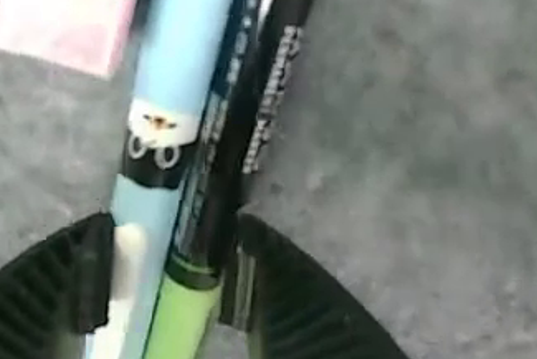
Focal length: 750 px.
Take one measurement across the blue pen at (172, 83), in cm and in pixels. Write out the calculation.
Actual size: about 1.0 cm
Edge pixels: (136, 74), (207, 92)
Apparent size = sqrt((207 - 136)^2 + (92 - 74)^2) = 73 px
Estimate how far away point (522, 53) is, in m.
0.109
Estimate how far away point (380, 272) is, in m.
0.127
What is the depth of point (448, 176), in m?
0.119
